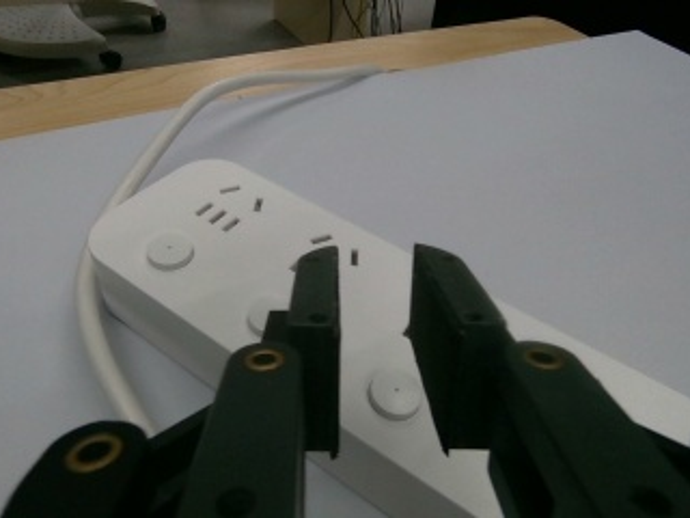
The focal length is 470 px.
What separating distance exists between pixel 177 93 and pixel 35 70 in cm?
151.5

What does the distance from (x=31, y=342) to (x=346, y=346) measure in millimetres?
110

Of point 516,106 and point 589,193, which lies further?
point 516,106

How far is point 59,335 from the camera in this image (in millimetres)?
159

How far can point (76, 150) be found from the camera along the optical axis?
0.226 m

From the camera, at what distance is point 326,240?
16.3cm

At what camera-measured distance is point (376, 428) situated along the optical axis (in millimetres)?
120

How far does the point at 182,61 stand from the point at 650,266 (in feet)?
5.512

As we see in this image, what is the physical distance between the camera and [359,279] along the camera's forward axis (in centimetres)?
15.3

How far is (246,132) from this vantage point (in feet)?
0.819

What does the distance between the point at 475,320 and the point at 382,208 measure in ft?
0.494

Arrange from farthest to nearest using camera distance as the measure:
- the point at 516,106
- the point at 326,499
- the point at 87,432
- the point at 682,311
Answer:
1. the point at 516,106
2. the point at 682,311
3. the point at 326,499
4. the point at 87,432

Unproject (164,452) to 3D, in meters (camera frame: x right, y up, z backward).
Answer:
(-0.025, -0.027, -0.064)

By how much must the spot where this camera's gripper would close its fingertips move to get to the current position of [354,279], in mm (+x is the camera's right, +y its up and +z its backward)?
(-2, 1, -39)

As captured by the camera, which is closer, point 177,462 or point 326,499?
point 177,462

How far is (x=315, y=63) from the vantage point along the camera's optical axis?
34.9cm

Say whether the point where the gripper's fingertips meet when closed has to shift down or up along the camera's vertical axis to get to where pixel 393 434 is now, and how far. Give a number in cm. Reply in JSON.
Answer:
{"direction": "down", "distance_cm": 3.7}

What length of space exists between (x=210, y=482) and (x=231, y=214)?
0.126 metres

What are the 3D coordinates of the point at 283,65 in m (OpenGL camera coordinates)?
(-0.046, 0.142, -0.342)

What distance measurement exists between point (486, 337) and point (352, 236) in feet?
0.312

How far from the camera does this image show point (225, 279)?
14.6cm

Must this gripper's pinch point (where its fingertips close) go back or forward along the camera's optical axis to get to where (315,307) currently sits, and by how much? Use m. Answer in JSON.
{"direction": "back", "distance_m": 0.035}

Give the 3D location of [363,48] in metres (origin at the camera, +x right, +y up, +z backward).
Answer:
(0.014, 0.167, -0.372)

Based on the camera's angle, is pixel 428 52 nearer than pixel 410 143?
No

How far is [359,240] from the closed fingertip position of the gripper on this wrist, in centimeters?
5.3

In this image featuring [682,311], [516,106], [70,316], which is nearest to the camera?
[70,316]

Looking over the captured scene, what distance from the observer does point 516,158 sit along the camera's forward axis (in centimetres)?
26.6
